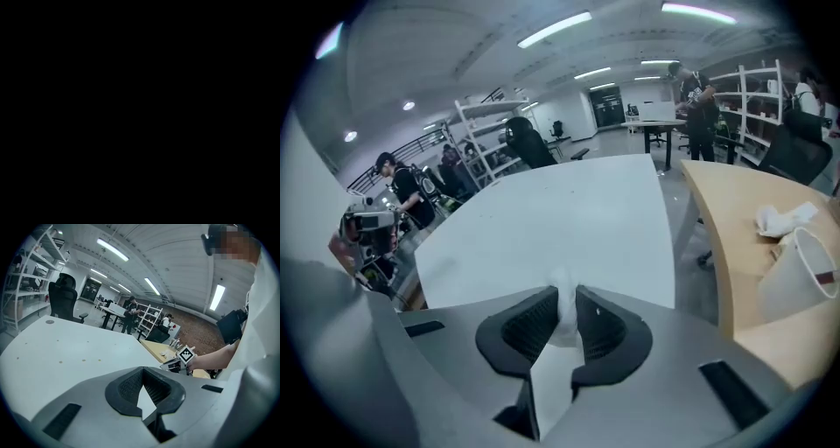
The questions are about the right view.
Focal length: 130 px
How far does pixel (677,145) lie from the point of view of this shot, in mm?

It's about 2453 millimetres away.

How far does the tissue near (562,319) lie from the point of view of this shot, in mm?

It's about 113 millimetres away.

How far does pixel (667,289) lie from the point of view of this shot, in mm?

It's about 101 millimetres away.

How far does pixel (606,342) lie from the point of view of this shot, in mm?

It's about 61 millimetres away.

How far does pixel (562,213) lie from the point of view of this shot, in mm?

It's about 250 millimetres away.

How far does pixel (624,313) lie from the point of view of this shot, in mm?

It's about 63 millimetres away.

